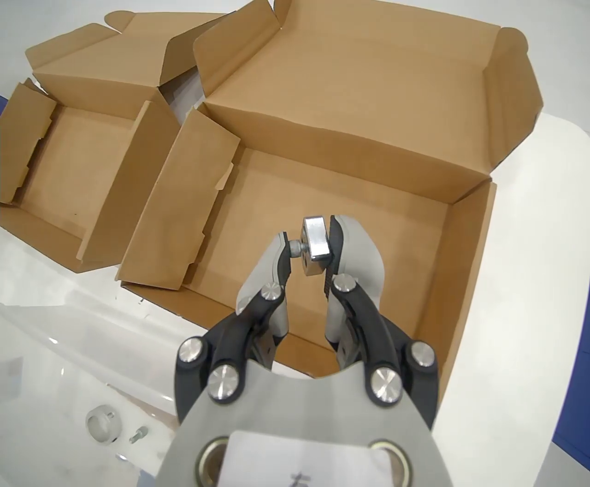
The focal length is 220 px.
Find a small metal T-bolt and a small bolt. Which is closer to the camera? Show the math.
Small metal T-bolt: at (296, 248), depth: about 12.9 cm
Small bolt: at (137, 434), depth: about 24.9 cm
Comparison: 12.9 < 24.9
Answer: small metal T-bolt
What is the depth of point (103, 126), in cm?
34.3
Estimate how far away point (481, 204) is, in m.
0.20
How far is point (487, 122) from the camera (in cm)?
21.3
